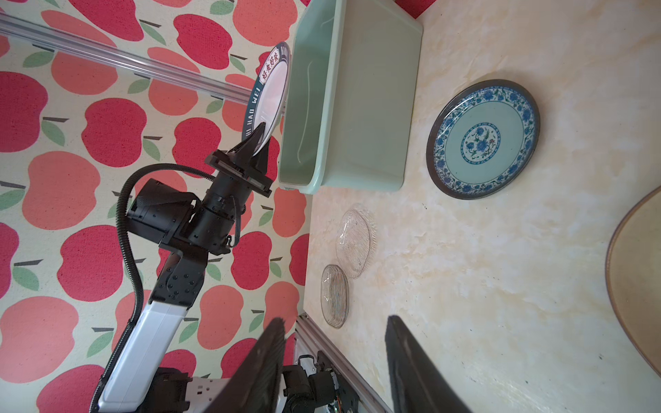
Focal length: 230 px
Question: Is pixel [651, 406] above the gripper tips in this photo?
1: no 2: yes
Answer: 1: no

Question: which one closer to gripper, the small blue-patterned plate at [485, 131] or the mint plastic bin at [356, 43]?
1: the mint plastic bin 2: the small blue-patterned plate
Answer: 2: the small blue-patterned plate

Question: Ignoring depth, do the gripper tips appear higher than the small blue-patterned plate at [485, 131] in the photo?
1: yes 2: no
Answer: 2: no

